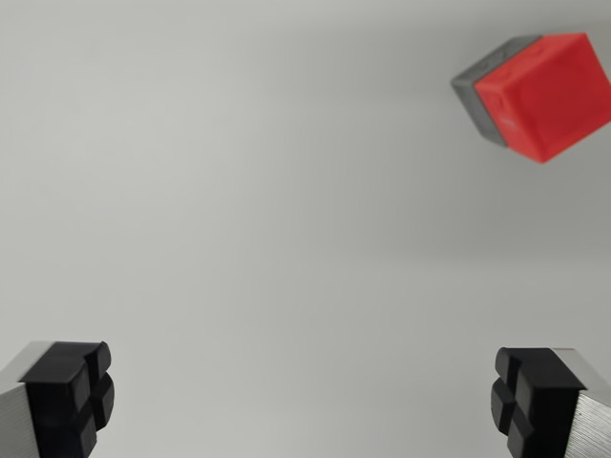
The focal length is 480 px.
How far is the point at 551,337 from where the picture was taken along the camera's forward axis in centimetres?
44.8

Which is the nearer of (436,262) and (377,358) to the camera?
(436,262)

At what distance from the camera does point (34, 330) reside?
0.454m

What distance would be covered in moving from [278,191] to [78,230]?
17.8 centimetres

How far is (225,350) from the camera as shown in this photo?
0.458 metres

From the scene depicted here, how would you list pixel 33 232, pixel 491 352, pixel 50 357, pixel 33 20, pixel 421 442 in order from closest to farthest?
pixel 50 357 < pixel 33 20 < pixel 33 232 < pixel 491 352 < pixel 421 442

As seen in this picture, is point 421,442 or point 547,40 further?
point 421,442

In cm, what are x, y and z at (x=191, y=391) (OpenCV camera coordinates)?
(-11.7, 15.7, 47.2)

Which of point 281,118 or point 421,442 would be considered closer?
point 281,118

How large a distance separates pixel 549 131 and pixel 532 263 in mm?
171

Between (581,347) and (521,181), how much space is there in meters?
0.174

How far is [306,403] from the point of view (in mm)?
474

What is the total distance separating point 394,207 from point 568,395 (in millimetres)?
327

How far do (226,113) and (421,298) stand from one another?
9.21 inches

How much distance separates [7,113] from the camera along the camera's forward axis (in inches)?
15.50

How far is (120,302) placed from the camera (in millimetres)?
444

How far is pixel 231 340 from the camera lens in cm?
45.4

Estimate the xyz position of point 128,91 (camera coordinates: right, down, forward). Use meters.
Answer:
(-0.146, -0.111, 0.387)

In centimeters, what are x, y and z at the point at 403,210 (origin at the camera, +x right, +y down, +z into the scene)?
(7.8, -1.7, 41.3)

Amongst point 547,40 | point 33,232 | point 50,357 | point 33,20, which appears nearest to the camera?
point 50,357

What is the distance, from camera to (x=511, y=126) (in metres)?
0.304

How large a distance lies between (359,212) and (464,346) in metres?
0.165

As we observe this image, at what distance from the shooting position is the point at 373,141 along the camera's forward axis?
395 mm
